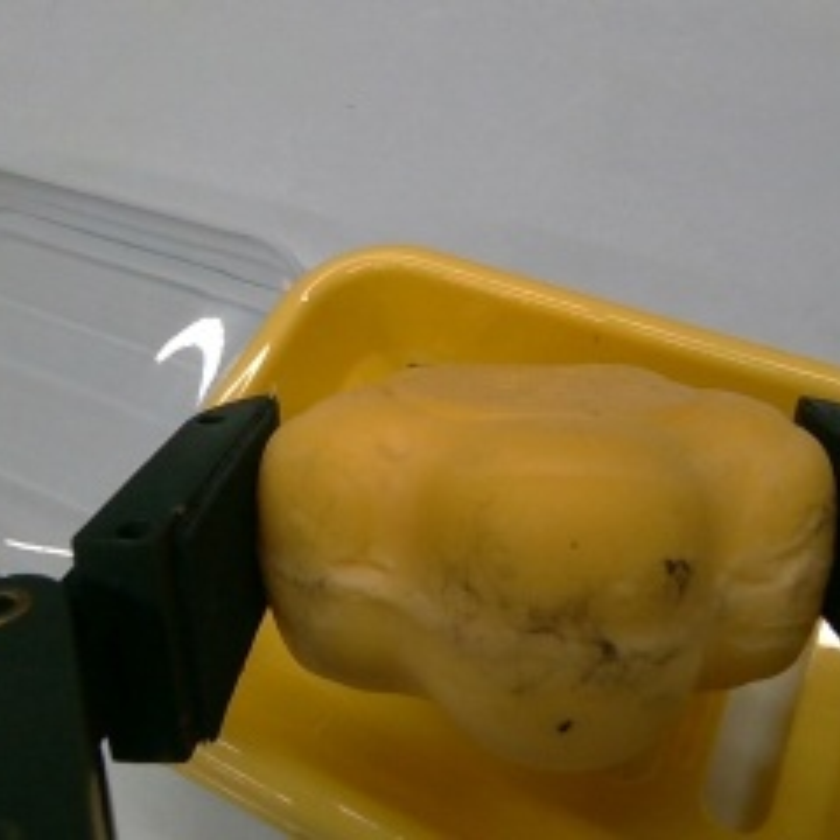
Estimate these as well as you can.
**How wide do my fingers need to spread to hold the lumpy yellow soap bar seen at (547, 526)?**
4.1 cm or so.

